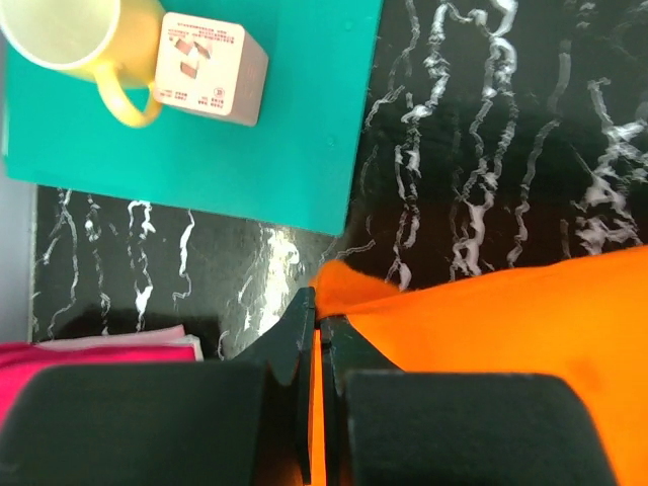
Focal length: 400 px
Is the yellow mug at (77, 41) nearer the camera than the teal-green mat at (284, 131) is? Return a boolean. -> True
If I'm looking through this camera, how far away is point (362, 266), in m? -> 0.347
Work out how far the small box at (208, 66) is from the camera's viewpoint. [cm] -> 26.8
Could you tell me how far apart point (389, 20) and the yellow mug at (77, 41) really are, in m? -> 0.224
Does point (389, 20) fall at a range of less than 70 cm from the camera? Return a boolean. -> True
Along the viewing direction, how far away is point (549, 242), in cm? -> 32.9
